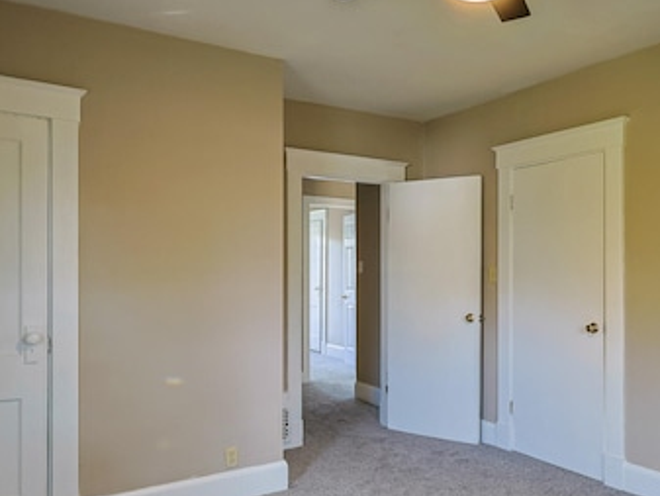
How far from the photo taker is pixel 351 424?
15.9 feet

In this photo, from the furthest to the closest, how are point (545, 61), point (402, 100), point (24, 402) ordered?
point (402, 100)
point (545, 61)
point (24, 402)

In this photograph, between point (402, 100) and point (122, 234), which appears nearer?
point (122, 234)

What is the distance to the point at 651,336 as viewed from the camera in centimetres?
315

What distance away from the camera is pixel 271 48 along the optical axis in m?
3.39

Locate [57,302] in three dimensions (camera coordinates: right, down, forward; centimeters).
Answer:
(-126, 26, 295)

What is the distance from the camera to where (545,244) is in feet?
12.5

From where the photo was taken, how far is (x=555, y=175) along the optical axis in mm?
3754

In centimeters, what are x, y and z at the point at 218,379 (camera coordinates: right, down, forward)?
(-60, 73, 333)

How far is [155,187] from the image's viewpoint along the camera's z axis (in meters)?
3.20

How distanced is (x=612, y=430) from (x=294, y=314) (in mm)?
2296

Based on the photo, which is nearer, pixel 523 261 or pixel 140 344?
pixel 140 344

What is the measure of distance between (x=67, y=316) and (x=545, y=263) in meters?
2.81

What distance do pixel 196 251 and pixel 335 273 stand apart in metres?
5.37

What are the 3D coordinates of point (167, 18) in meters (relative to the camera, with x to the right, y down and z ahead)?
(-0.78, -1.11, 3.07)

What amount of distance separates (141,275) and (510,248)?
2.42m

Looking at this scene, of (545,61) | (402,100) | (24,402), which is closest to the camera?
(24,402)

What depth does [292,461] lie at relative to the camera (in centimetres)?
396

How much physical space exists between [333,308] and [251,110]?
5412 mm

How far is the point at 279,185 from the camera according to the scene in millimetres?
3520

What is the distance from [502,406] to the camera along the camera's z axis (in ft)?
13.5

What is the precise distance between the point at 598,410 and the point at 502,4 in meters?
2.50
